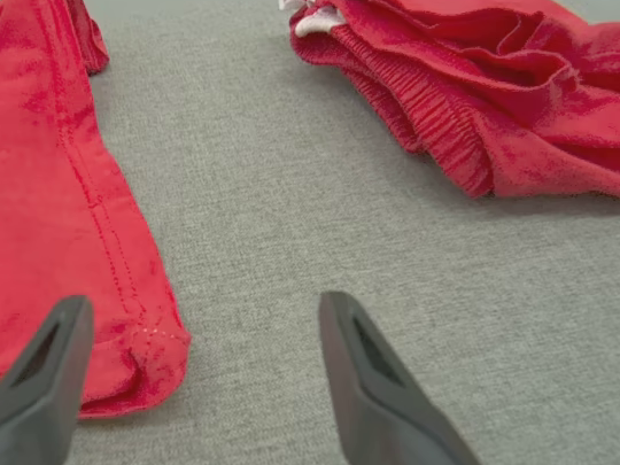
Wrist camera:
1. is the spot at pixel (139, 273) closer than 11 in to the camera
Yes.
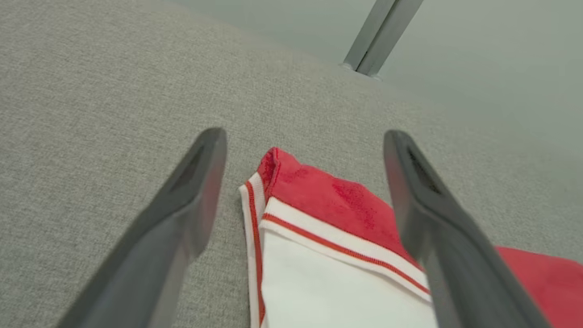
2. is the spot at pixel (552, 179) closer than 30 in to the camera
Yes.
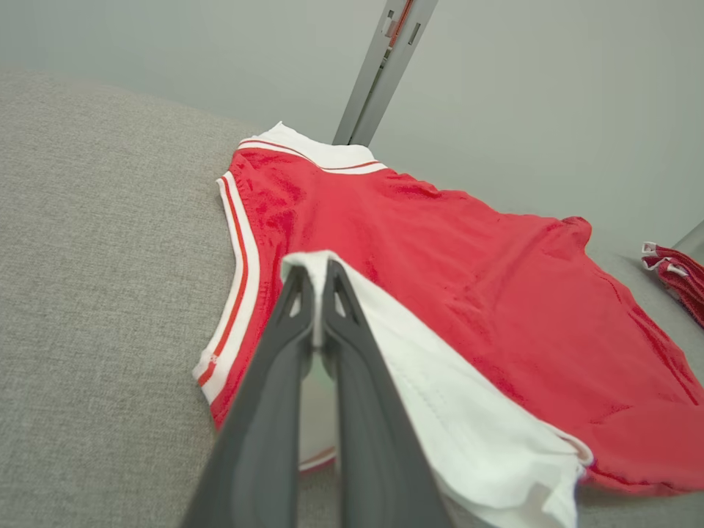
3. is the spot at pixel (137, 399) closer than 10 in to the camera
Yes.
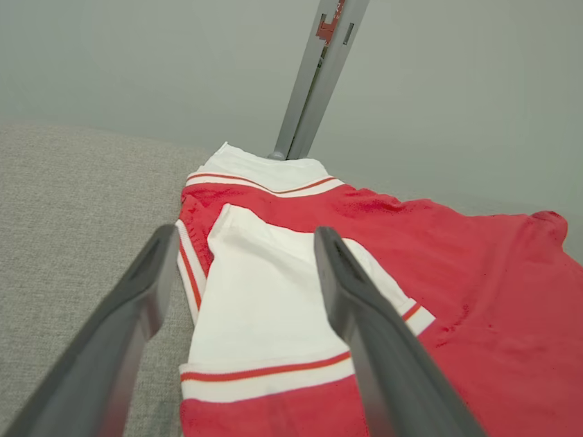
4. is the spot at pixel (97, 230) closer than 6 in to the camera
No.
